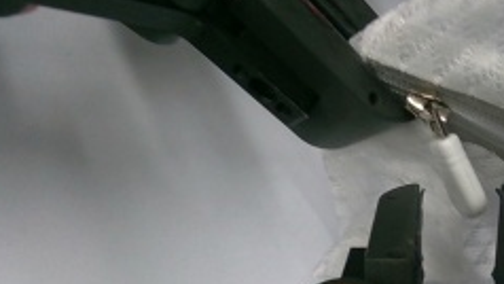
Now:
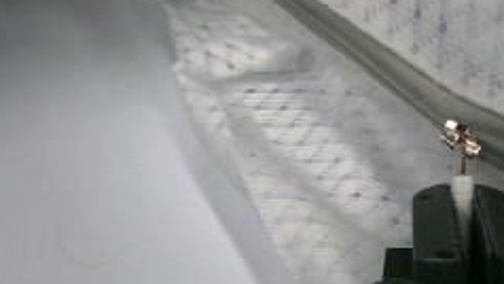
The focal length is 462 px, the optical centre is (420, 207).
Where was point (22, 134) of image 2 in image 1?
[139, 262]
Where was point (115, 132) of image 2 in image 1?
[242, 273]
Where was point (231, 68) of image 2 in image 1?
hidden
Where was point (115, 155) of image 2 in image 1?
out of view
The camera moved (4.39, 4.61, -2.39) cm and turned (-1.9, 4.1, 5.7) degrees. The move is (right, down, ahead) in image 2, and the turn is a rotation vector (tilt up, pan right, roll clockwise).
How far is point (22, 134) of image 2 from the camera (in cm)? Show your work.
In image 1: (139, 262)
Lens distortion: too large to triangulate
Depth by eye: about 15.7 cm
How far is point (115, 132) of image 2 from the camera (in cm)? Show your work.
In image 1: (242, 273)
Lens distortion: small
Without the rotation = (242, 273) rotated by (1.9, -4.1, -5.7) degrees = (211, 279)
Shift in y = 279 - 132 = 147 px
Pixels from centre = 279 - 207 = 72 px
Depth = (focal length * move down - pixels from centre * move ahead) / shift = (462 * 4.61 - 72 * (-2.39)) / 147 = (2129.82 - (-172.08)) / 147 = 2301.9 / 147 = 15.7 cm
